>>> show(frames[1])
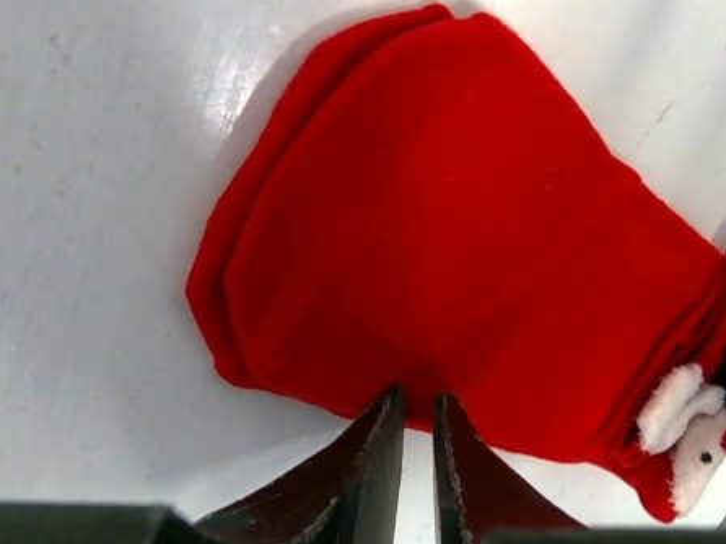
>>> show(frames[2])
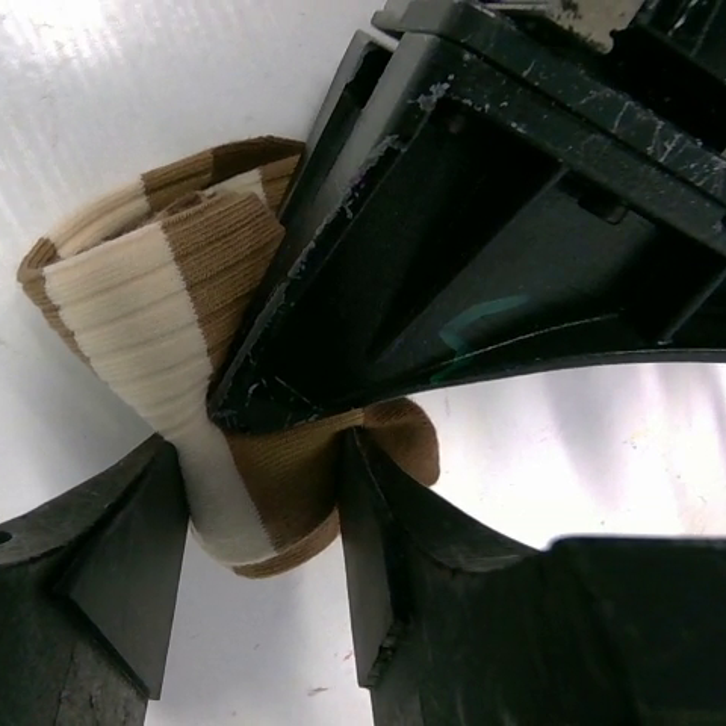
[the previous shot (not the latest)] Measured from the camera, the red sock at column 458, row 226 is 5.1in away.
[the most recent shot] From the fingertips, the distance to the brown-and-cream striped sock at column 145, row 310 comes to 2.0in.
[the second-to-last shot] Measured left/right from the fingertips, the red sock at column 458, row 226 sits 0.4in to the right.
